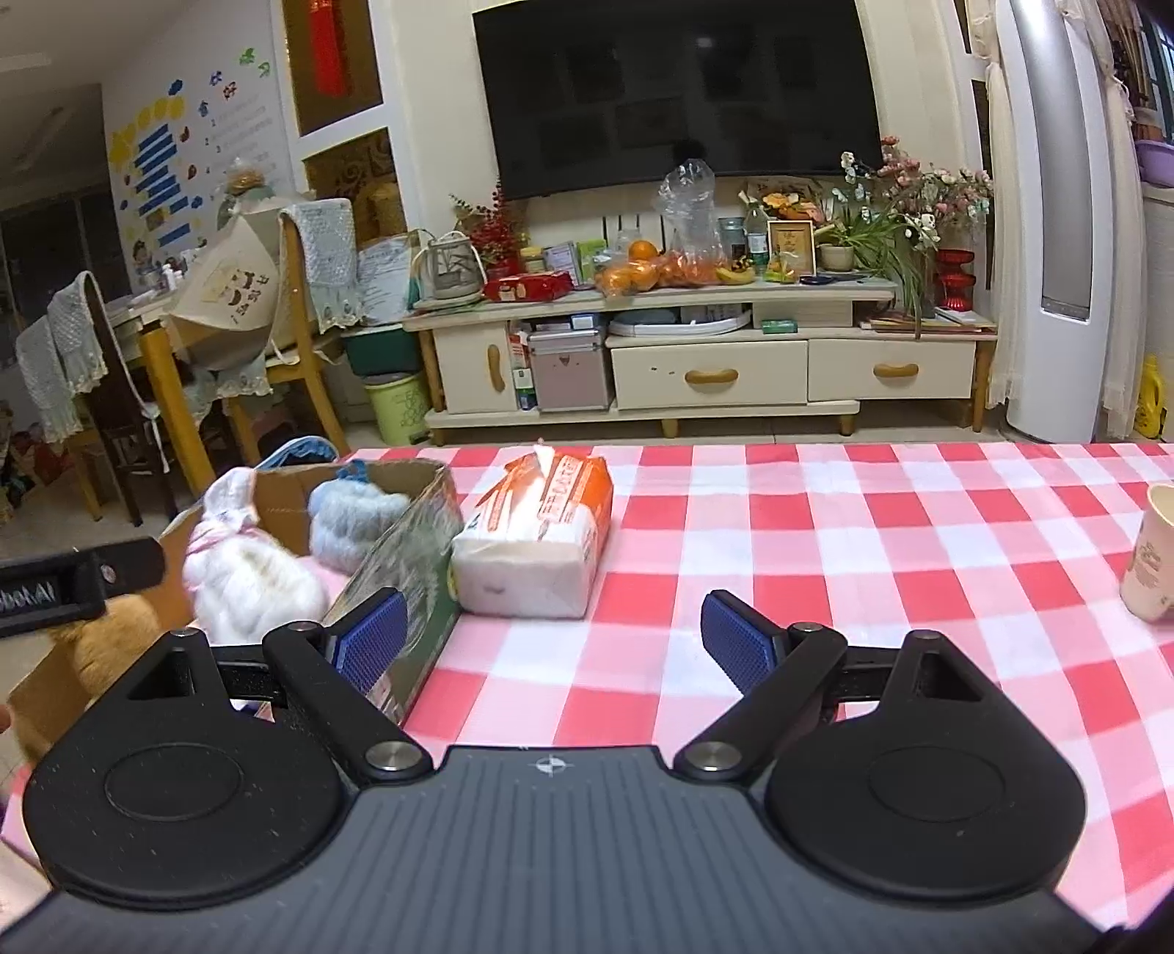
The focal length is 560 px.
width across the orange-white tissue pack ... 94 mm.
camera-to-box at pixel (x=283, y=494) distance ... 415 mm.
